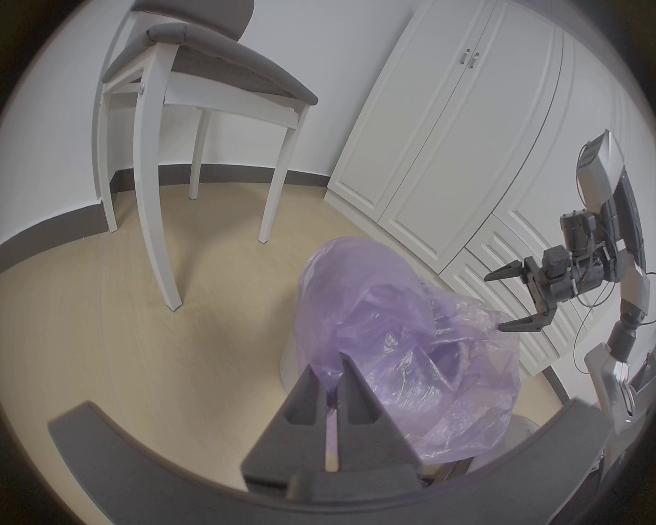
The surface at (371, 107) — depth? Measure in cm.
71.4 centimetres.
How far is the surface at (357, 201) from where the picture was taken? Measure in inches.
36.6 inches.
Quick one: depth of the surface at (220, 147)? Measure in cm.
63.7 centimetres.
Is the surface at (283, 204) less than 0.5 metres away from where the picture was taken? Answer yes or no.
No.
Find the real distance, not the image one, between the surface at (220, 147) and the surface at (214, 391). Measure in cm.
89.8 centimetres.
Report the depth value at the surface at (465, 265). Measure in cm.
64.9 centimetres.
